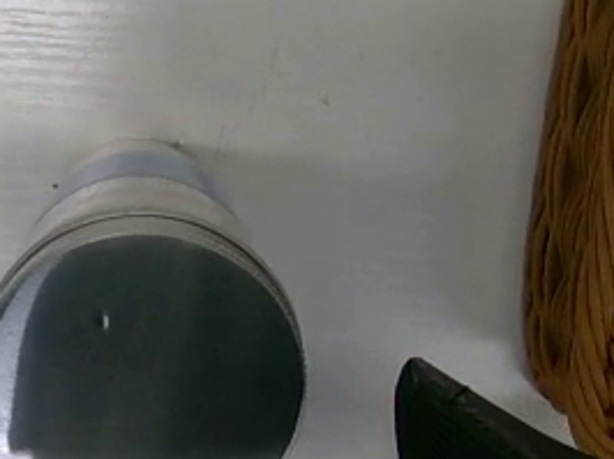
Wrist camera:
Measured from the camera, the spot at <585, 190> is 27.7cm away.
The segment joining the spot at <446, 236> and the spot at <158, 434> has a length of 18.1cm.
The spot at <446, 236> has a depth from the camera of 31.1cm.
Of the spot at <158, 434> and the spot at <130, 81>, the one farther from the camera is the spot at <130, 81>.
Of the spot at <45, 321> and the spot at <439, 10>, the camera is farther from the spot at <439, 10>.
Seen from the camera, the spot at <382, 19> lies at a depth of 29.3cm.
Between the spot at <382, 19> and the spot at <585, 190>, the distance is 8.0cm.
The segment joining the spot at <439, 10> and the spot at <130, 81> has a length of 9.9cm.
